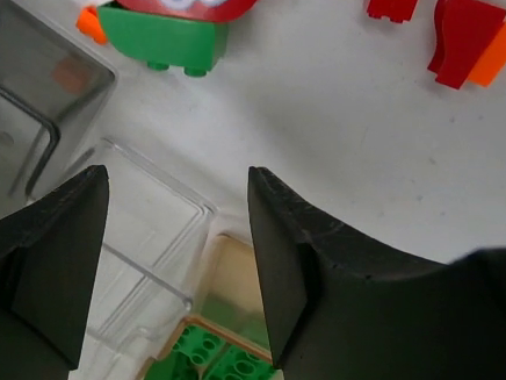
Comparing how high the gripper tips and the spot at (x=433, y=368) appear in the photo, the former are higher.
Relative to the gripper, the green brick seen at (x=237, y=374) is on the right.
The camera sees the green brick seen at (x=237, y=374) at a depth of 0.277 meters.
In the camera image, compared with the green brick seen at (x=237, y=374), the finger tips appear higher.
